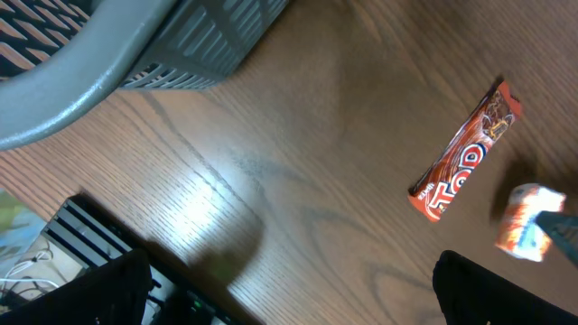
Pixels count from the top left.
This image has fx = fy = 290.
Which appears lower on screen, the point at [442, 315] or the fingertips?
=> The point at [442, 315]
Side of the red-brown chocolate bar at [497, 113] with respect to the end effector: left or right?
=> Right
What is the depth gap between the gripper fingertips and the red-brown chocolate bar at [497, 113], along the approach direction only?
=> 0.272 m
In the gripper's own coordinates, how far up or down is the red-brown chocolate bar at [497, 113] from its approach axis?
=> Down: 0.028 m
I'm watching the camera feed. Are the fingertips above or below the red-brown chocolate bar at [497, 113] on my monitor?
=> Below
